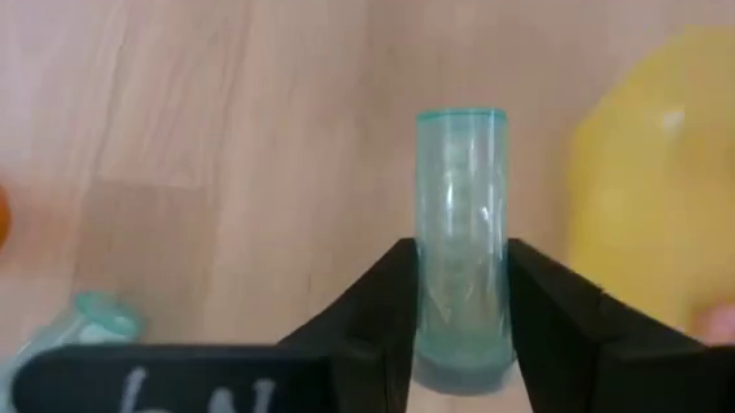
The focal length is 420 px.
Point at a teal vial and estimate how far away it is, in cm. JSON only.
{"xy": [458, 241], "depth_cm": 9.1}
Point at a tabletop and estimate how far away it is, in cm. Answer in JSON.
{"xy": [233, 118], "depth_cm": 16.0}
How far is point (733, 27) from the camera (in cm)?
20.9
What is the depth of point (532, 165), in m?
0.180
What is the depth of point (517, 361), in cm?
8.8
